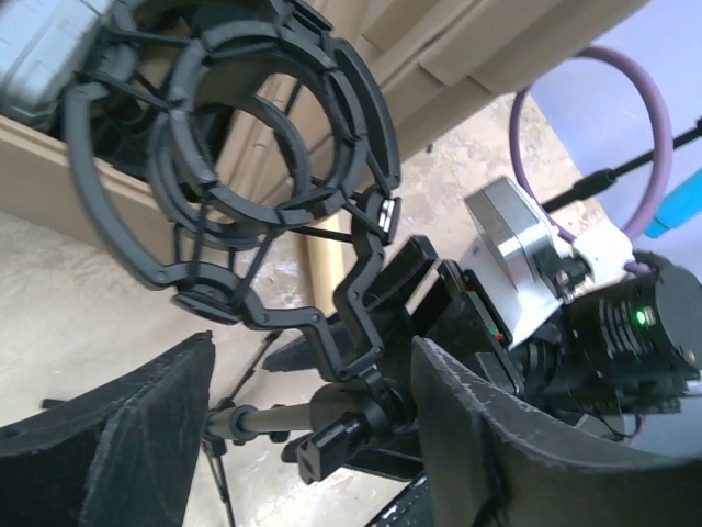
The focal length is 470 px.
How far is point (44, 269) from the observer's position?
1.217ft

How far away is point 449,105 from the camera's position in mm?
160

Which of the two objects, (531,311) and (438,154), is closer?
(531,311)

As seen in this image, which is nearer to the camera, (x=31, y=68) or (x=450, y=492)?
(x=450, y=492)

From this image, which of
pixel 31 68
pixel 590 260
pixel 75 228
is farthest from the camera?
pixel 75 228

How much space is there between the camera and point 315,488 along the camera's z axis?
0.415m

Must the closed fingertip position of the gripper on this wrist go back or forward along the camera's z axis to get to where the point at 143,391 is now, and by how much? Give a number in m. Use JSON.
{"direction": "back", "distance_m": 0.055}

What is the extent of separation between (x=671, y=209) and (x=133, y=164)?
491 mm

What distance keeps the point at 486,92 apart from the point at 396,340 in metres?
0.157

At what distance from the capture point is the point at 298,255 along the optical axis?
48.1 centimetres

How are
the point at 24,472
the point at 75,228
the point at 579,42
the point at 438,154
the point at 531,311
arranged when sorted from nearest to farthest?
the point at 24,472
the point at 579,42
the point at 531,311
the point at 75,228
the point at 438,154

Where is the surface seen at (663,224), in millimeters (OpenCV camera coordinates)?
(309, -39, 471)

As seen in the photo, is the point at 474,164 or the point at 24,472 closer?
the point at 24,472

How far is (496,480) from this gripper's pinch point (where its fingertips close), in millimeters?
83

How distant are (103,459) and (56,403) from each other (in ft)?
1.094

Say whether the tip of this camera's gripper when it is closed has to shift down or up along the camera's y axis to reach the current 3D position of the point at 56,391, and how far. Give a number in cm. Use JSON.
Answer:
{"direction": "down", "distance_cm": 7.2}

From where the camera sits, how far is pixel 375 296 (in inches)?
10.90

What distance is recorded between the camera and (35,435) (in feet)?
0.229

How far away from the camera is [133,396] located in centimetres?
9.0

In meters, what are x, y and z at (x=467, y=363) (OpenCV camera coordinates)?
(0.056, 0.048, 0.227)

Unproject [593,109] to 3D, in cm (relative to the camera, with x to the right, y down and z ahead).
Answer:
(37.1, -23.6, 72.7)

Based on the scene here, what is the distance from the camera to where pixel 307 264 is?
482 mm

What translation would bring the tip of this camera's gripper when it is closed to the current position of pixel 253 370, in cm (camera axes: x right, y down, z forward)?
(-7.6, 7.1, 27.4)

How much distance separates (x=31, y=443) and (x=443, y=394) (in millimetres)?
78

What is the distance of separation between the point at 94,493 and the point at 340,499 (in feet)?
1.291

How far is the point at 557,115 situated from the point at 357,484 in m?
0.649

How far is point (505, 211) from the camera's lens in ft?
0.700
